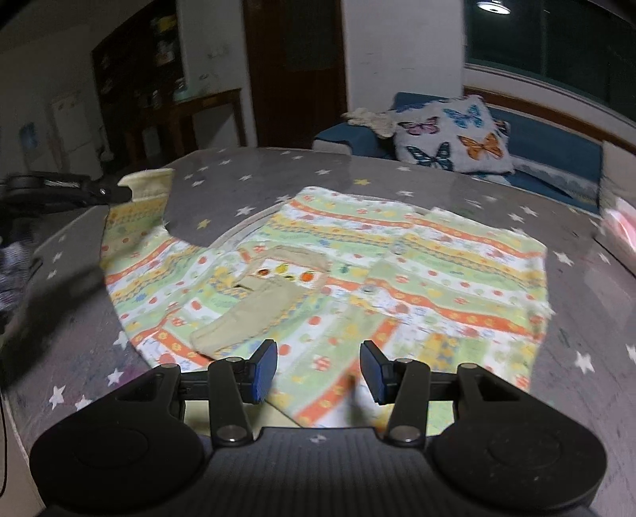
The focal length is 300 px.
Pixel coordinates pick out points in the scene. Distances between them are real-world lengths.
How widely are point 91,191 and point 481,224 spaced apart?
417mm

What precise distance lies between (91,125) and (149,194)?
4654 mm

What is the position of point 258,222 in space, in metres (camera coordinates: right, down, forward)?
(-0.075, -0.069, 0.371)

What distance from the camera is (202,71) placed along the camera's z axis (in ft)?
6.876

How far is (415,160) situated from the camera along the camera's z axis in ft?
4.194

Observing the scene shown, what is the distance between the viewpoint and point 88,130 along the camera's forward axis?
2834 mm

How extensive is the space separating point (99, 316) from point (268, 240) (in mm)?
210

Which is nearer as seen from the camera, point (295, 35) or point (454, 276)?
point (454, 276)

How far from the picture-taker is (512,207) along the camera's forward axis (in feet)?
1.234

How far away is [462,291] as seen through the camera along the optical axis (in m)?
0.247

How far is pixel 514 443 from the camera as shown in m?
0.044

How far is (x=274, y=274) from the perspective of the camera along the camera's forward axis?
28.2cm

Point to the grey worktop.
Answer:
[588,326]

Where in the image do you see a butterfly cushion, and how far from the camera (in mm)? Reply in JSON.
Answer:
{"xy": [453, 137], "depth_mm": 1225}

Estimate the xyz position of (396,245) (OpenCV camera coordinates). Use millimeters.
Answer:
(85, -32, 307)

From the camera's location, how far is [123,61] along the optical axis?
2.553 meters

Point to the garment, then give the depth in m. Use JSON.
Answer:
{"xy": [378, 271], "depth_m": 0.276}

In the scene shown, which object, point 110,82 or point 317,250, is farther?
point 110,82

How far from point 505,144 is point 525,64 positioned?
118.7 cm

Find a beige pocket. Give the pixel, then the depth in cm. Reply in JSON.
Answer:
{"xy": [258, 302], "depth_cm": 23.8}

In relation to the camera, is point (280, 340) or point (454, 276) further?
point (454, 276)

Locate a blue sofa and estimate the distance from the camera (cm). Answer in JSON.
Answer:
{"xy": [557, 155], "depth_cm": 117.6}
